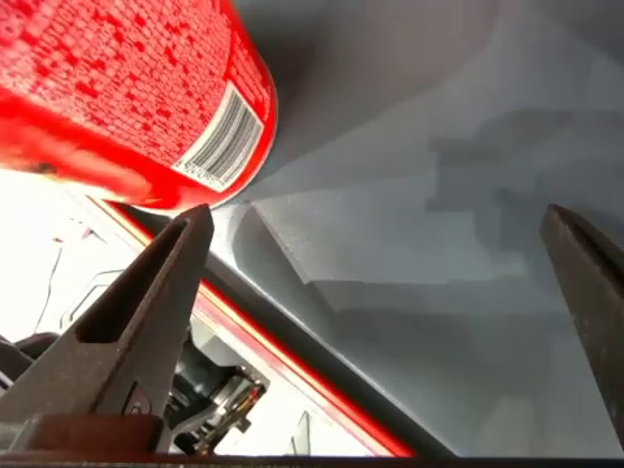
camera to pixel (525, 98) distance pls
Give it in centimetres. Roughly 14.1 centimetres from the viewpoint.
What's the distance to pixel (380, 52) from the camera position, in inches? 5.8 inches or so.
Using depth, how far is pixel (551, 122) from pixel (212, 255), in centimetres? 12.4 centimetres
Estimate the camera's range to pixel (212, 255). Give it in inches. Its depth is about 5.9 inches.
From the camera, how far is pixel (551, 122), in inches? Roughly 5.5 inches from the viewpoint.
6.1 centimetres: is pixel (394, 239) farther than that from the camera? Yes.
